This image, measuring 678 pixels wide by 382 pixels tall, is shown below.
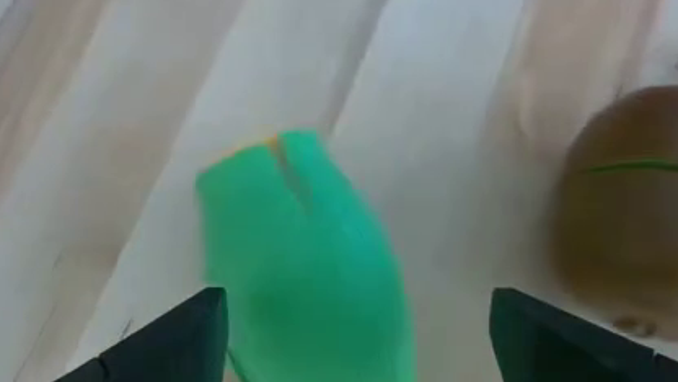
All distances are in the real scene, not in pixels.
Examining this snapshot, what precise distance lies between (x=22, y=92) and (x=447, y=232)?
14.7 cm

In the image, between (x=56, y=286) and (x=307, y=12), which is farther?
(x=307, y=12)

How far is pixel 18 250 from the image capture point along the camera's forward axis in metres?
0.160

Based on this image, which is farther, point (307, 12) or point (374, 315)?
point (307, 12)

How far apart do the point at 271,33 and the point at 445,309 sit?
10.7 centimetres

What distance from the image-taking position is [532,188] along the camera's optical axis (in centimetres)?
16.7

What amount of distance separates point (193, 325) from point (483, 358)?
9.7cm

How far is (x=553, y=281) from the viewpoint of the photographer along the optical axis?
158 millimetres

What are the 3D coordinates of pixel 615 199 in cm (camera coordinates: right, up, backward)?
(6.5, -0.2, -12.7)

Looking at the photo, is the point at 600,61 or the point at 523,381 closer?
the point at 523,381

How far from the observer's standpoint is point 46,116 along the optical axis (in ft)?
0.570

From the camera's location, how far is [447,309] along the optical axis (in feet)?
0.510

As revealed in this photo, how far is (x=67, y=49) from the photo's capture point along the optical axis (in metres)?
0.181

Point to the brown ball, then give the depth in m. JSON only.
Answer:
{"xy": [660, 230], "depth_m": 0.120}

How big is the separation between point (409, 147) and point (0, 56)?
143 millimetres

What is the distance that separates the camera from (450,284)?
6.20 inches

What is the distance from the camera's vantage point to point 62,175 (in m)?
0.168

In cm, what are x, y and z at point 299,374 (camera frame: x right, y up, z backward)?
(-1.1, -4.9, -13.8)
